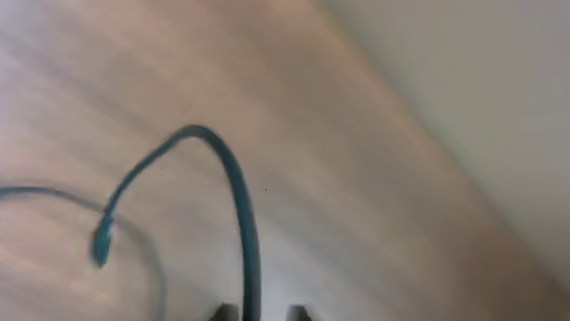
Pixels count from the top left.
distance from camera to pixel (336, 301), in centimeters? 49.9cm, roughly.
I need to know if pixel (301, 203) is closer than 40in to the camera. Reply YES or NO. YES.
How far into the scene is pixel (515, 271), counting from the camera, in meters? Estimated at 0.741m.
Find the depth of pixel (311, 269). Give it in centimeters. That's 47.6cm.
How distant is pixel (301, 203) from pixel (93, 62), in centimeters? About 24.8cm apart.
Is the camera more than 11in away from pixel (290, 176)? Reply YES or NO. YES.
